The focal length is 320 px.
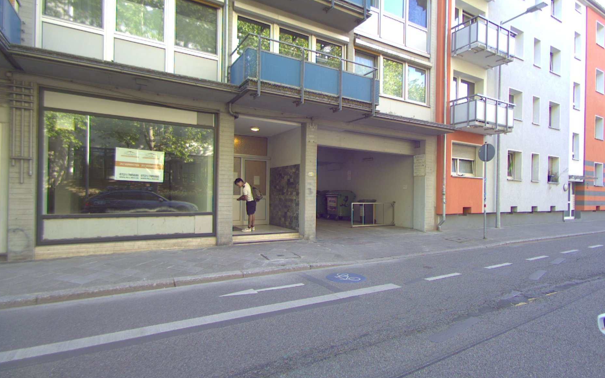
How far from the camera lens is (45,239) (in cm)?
650

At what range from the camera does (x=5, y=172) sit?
20.1 feet

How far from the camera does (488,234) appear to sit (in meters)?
11.3

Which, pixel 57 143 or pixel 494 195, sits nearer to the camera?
pixel 57 143

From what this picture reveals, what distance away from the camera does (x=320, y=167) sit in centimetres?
1849

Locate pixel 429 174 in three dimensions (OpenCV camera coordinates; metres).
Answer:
(4.92, -0.53, 12.29)

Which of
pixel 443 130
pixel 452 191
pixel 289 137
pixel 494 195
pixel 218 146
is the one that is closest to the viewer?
pixel 218 146

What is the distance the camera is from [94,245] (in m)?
6.91

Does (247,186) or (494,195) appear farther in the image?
(494,195)

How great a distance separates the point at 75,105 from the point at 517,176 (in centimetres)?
1730

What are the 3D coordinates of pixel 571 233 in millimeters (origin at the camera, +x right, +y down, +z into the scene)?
(10726, 1691, 12670)

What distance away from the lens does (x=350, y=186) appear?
52.6 feet

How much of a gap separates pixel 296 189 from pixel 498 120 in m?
8.58

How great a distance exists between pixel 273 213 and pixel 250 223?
1.72 m

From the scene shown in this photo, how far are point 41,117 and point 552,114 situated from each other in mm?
21836

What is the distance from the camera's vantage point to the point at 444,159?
12420 millimetres

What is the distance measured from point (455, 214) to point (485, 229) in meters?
1.20

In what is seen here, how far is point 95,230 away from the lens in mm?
6939

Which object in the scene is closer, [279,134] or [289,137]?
[289,137]

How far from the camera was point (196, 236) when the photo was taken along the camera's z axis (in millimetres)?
7960

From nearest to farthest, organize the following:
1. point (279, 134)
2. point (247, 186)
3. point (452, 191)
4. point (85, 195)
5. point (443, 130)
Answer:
point (247, 186), point (279, 134), point (443, 130), point (452, 191), point (85, 195)

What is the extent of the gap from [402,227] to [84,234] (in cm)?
1001

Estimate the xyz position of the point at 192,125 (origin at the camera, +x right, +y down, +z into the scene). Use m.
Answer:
(-2.80, -1.55, 8.16)
